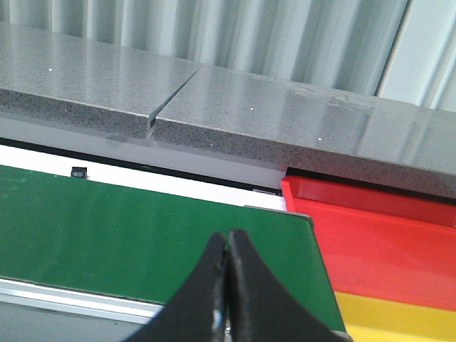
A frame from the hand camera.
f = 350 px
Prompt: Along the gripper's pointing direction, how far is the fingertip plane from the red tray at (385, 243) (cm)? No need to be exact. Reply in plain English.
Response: For the fingertips to be even with the red tray at (385, 243), the arm must advance 33 cm.

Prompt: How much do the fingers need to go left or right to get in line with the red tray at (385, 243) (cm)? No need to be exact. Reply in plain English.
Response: The left/right displacement of the red tray at (385, 243) relative to the tool tip is 22 cm to the right.

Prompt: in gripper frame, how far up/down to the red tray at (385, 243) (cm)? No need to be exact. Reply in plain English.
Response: The gripper's vertical error to the red tray at (385, 243), expressed in its own frame, is 21 cm down.

